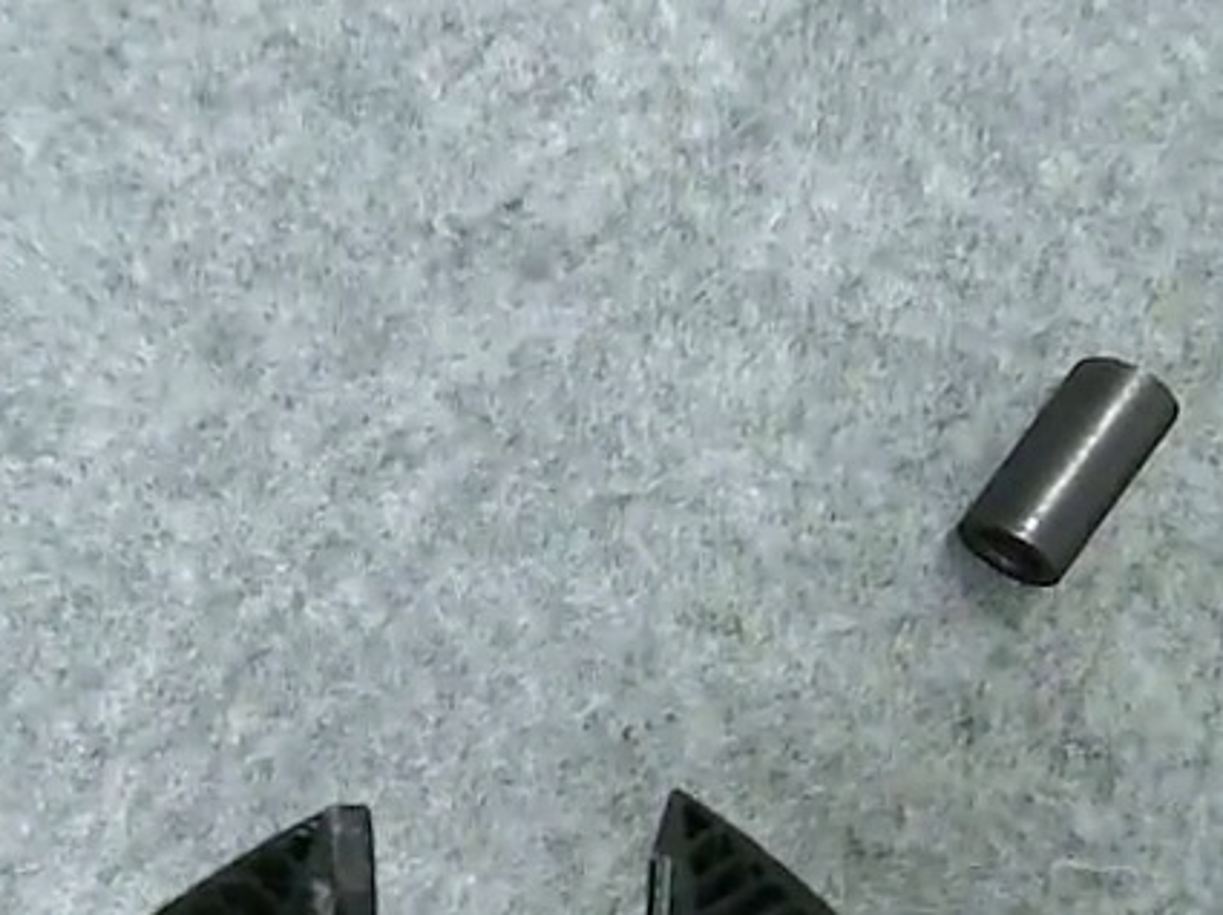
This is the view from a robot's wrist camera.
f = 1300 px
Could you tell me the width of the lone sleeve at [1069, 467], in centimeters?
1.5 centimetres.
